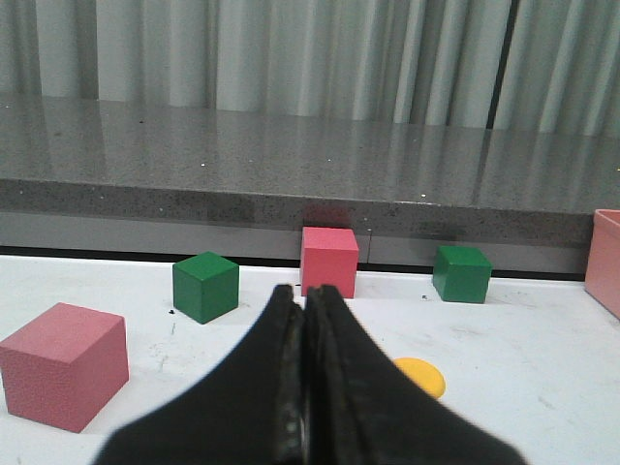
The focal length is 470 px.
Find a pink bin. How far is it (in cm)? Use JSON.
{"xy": [604, 262], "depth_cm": 55.0}
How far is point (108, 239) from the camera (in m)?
0.58
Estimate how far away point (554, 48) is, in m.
1.14
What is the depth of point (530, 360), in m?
0.45
